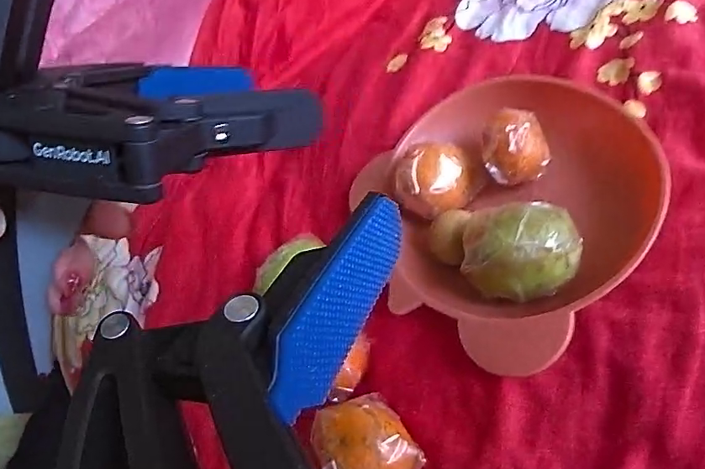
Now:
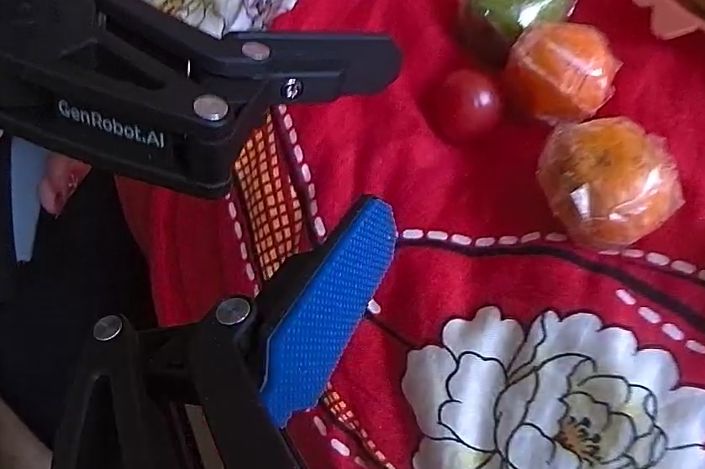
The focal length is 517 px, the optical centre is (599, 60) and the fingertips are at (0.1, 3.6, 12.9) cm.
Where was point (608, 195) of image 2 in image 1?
[349, 468]
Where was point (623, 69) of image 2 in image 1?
[375, 344]
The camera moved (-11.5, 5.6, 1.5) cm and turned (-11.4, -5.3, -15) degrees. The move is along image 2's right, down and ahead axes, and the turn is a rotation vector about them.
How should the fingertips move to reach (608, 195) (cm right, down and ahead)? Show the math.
In image 1: (349, 468)
Lens distortion: too large to triangulate
Depth ≈ 15.0 cm
Right of the camera = (x − centre x) × depth / focal length = (608 − 599) × 15.0 / 517 = 0.3 cm
Down from the camera = (y − centre y) × depth / focal length = (195 − 60) × 15.0 / 517 = 3.9 cm
From the fingertips = (right, down, depth) − fingertips = (0.3, 3.9, 15.0) − (0.1, 3.6, 12.9) = (0.2, 0.3, 2.1) cm
Would the fingertips close on that exact spot? no
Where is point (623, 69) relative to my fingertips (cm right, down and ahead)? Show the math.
In image 1: (375, 344)
Lens distortion: too large to triangulate
Depth ≈ 20.9 cm
Right of the camera = (x − centre x) × depth / focal length = (623 − 599) × 20.9 / 517 = 1.0 cm
Down from the camera = (y − centre y) × depth / focal length = (69 − 60) × 20.9 / 517 = 0.4 cm
From the fingertips = (right, down, depth) − fingertips = (1.0, 0.4, 20.9) − (0.1, 3.6, 12.9) = (0.9, -3.2, 8.0) cm
Would the fingertips close on that exact spot? no
